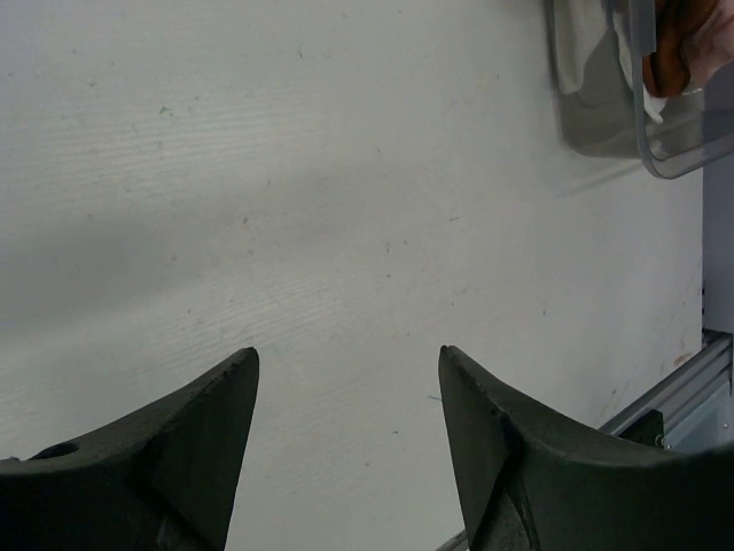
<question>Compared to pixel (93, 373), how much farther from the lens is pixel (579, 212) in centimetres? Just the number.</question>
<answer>19</answer>
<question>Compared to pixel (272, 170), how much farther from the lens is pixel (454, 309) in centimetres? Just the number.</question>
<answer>9</answer>
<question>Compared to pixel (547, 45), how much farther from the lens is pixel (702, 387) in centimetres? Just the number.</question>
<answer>23</answer>
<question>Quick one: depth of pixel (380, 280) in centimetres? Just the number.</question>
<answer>31</answer>
